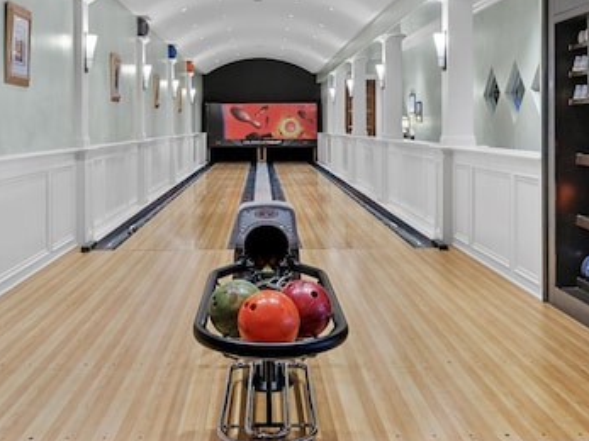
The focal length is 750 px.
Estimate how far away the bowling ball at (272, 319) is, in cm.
275.6
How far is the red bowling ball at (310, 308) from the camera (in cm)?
293.9
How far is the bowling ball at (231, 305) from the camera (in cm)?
291.6
